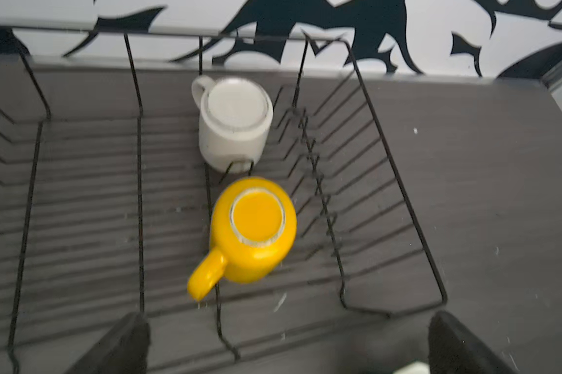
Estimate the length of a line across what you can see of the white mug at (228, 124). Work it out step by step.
Real size ≈ 7.8 cm
Edges: (199, 124), (270, 124)
Size in the image = 270 − 199 = 71 px
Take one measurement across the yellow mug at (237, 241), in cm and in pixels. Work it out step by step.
Real size ≈ 6.8 cm
Edges: (211, 232), (283, 258)
Size in the image = √((283 − 211)² + (258 − 232)²) = 77 px
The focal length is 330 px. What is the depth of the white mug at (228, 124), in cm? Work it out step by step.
Distance from the camera = focal length × real size ÷ size in the image = 330 × 7.8 ÷ 71 = 36.3 cm
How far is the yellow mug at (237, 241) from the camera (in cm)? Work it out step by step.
Distance from the camera = focal length × real size ÷ size in the image = 330 × 6.8 ÷ 77 = 29.1 cm
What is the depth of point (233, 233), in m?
0.28
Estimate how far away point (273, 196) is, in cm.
31.2
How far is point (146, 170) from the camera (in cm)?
42.1
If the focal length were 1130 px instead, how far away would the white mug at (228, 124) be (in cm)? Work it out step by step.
Distance from the camera = focal length × real size ÷ size in the image = 1130 × 7.8 ÷ 71 = 124.1 cm
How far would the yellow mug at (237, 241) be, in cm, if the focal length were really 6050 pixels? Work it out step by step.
Distance from the camera = focal length × real size ÷ size in the image = 6050 × 6.8 ÷ 77 = 534.3 cm
